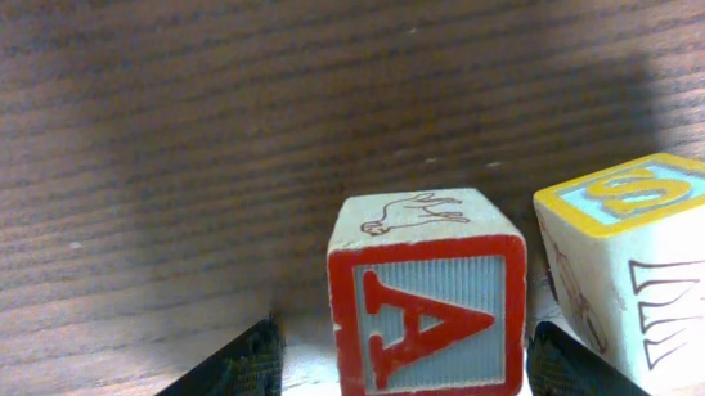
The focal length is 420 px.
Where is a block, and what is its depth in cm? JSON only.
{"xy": [426, 247], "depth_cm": 6.1}
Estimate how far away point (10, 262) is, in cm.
8.8
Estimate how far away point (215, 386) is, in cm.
6.5
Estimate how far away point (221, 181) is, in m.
0.09
